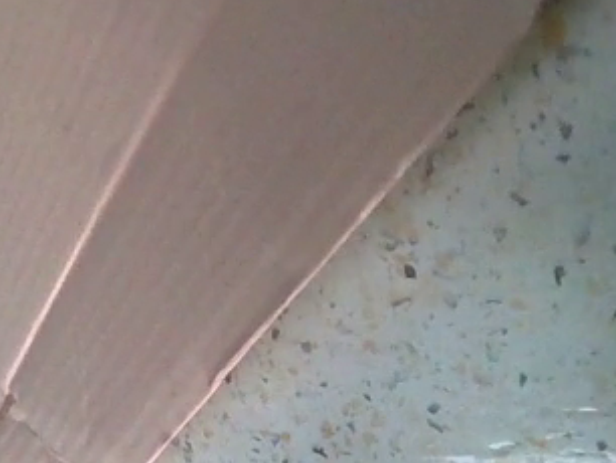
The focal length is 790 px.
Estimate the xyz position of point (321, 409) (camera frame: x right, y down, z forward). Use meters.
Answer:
(0.002, 0.031, 0.136)

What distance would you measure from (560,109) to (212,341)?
7.7cm

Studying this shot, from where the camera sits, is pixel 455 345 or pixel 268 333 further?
pixel 268 333

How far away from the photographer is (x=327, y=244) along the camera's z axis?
0.126 m

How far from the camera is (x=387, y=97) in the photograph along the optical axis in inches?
4.45

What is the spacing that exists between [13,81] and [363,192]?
0.275 feet

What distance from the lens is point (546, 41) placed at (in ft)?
0.325

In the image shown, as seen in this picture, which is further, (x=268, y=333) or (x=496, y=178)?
(x=268, y=333)

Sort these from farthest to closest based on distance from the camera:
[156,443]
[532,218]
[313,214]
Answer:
[156,443] → [313,214] → [532,218]

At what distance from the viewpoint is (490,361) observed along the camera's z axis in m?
0.115

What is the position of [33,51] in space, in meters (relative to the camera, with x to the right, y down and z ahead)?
(-0.054, -0.036, 0.154)

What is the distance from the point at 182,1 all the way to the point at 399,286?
58mm

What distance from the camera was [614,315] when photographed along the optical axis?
103mm

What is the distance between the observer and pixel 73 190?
159 millimetres

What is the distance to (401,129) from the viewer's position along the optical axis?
113 millimetres

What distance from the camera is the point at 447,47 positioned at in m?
0.106

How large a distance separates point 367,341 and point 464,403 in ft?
0.059

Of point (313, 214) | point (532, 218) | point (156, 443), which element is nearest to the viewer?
point (532, 218)

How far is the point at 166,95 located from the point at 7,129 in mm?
49

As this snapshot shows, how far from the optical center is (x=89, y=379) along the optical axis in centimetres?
17.3

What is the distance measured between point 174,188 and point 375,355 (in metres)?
0.047

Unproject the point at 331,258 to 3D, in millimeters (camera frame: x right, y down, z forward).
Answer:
(3, 4, 126)

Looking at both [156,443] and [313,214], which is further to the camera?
[156,443]
